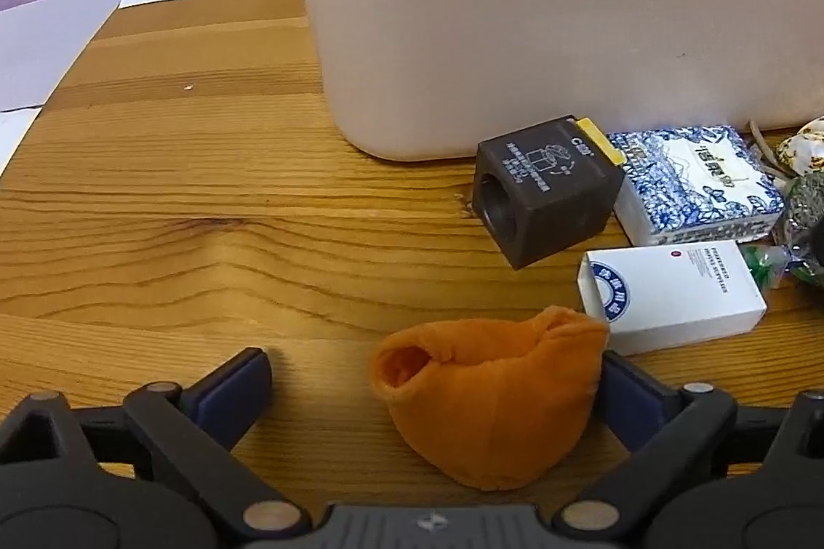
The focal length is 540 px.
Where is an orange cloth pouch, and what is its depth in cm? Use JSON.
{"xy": [494, 401], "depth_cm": 12.8}
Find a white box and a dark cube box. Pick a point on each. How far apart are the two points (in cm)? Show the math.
White box: pixel (672, 296), depth ≈ 15.9 cm
Dark cube box: pixel (541, 190), depth ≈ 16.3 cm
Gap across the image ≈ 5.4 cm
Depth gap = 16.3 - 15.9 = 0.4 cm
Straight-line distance = sqrt(gap across the image^2 + depth gap^2) = sqrt(5.4^2 + 0.4^2) = 5.4 cm
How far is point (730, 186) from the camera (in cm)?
17.9
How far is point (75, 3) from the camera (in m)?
0.534
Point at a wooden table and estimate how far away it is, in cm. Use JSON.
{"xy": [156, 219], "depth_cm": 19.4}
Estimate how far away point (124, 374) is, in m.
0.153
